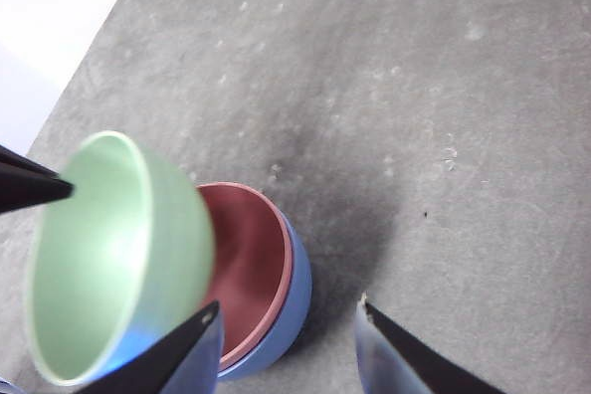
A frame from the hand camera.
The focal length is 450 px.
Input: Suppose the right side of the image were blacked out. Would the green bowl at 113,252 be hidden?
Output: no
Input: Suppose the green bowl at 113,252 gets flicked horizontally so it crosses the whole picture before leaving. Does it go right or left?
Output: right
